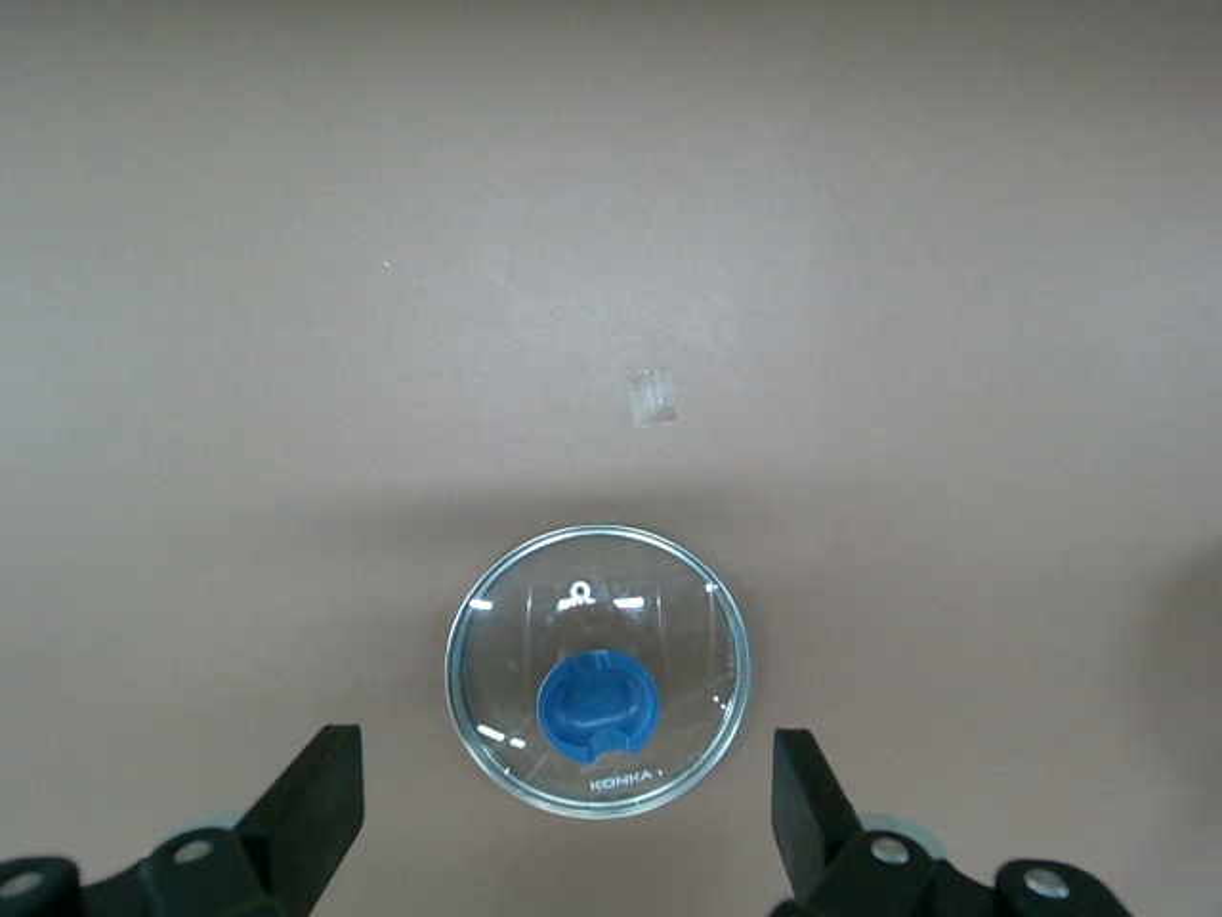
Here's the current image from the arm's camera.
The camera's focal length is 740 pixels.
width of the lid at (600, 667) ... 17 cm
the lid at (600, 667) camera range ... 37 cm
